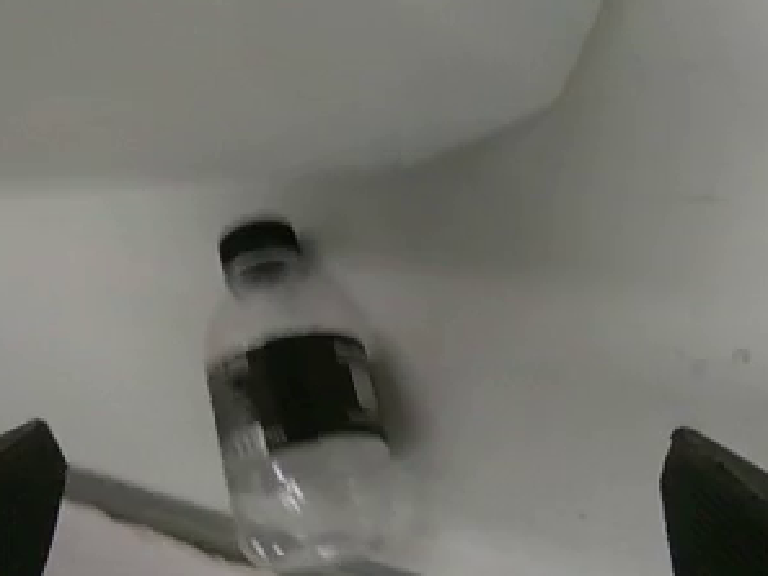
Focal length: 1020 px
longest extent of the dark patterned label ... 2 inches
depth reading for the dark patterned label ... 14 inches
